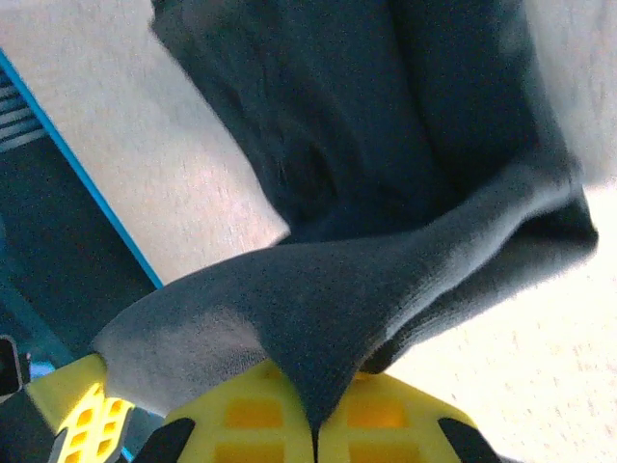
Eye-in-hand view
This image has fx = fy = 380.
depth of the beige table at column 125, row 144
The depth of the beige table at column 125, row 144 is 17.8 in.
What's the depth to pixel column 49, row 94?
The estimated depth of pixel column 49, row 94 from the camera is 20.3 in.
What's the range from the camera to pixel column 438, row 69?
From the viewpoint of this photo, pixel column 438, row 69 is 7.2 in away.
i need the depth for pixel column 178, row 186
Looking through the camera, pixel column 178, row 186 is about 16.9 in away.
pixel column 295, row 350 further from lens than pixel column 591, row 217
no
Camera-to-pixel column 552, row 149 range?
Looking through the camera, pixel column 552, row 149 is about 6.8 in away.
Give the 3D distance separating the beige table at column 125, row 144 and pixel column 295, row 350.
The direct distance between the beige table at column 125, row 144 and pixel column 295, row 350 works out to 17.6 in.
